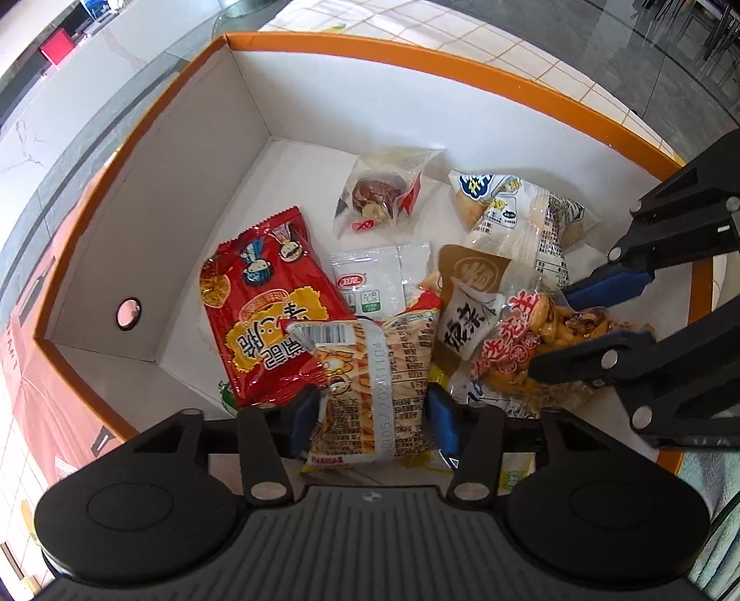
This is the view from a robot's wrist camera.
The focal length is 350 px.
> Give me the range from the camera to the spot at (179, 265). (in inches) Digits only.
8.4
> Can you see whether the spot at (275, 430) or the spot at (268, 371) is farther from the camera?
spot at (268, 371)
> From the camera's point of view, is the spot at (460, 303) more than 13 inches away?
No.
> What's the depth of the spot at (664, 237) in this frame? (in inches) Digits only.
3.8
> Depth estimate for the spot at (450, 376), please. (in inches) Digits only.
6.7
> How far is the spot at (377, 459) from where the picture was taken? (in inches) Digits only.
5.4
> How much is the distance from the spot at (377, 459) to the spot at (268, 371)? (in inches) Digits only.
3.2
